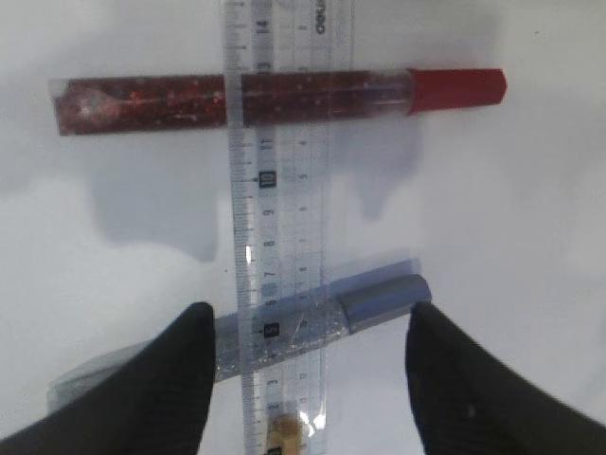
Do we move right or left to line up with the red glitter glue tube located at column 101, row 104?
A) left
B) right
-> A
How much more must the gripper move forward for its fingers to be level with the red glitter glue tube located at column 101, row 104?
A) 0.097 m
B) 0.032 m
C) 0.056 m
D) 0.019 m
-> D
